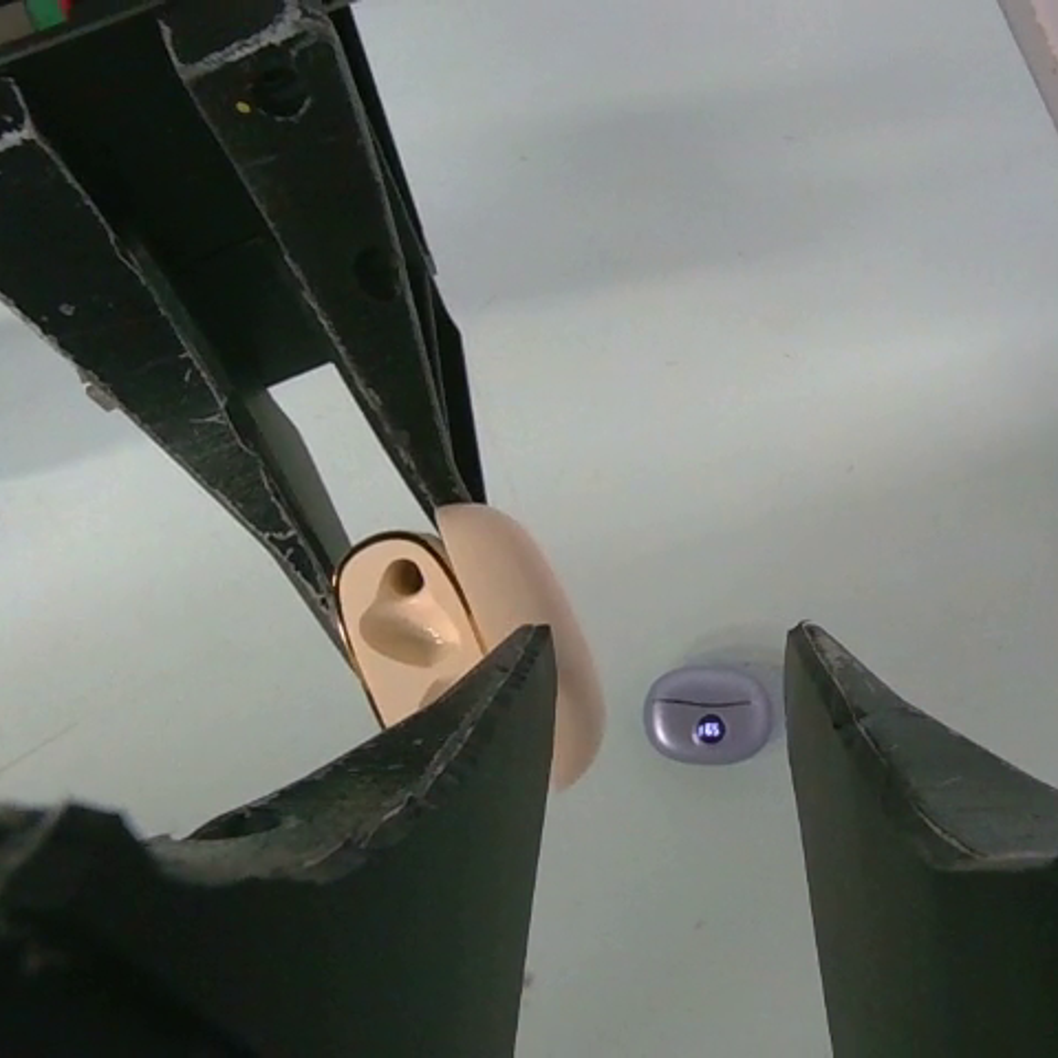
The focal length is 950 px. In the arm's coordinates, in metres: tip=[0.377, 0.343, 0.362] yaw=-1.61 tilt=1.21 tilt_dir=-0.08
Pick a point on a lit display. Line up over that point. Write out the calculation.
Lit display: pixel (710, 726)
Spot straight below the gripper: (602, 786)
Gap right in the image ≈ 0.051 m
Gap up in the image ≈ 0.027 m
Image right, in the arm's axes = (cos(yaw), sin(yaw)) = (cos(-1.61), sin(-1.61)) = (-0.039, -0.999)
Image up, in the arm's axes = (-sin(yaw), cos(yaw)) = (0.999, -0.039)
Move = gap right · image right + gap up · image up = 0.051 · (-0.039, -0.999) + 0.027 · (0.999, -0.039) = (0.025, -0.052) m
Target = tip + move = (0.377, 0.343) + (0.025, -0.052) = (0.402, 0.291) m
Length of the move = √(0.025² + (-0.052)²) = 0.058 m
Already lined up (within 0.02 m)? 0.058 ≥ 0.02, so no
